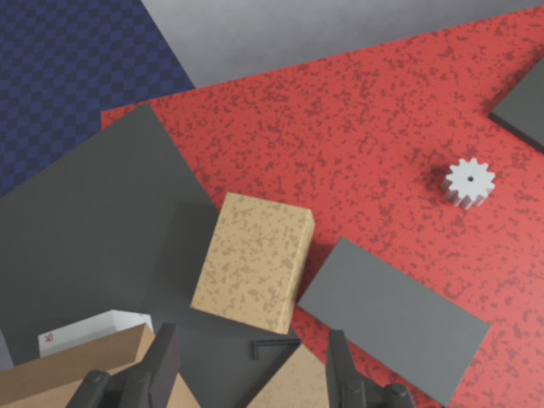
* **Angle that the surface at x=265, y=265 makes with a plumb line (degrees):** 90
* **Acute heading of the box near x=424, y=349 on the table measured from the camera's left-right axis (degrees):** 35
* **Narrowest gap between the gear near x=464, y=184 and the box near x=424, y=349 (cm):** 8.0
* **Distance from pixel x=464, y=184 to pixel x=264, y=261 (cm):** 17.5
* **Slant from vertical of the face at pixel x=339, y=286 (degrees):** 90
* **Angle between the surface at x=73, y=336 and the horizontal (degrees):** 0
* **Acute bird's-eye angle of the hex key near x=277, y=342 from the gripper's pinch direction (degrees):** 5
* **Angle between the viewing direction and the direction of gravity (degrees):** 21
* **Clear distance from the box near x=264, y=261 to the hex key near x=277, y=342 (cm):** 0.4
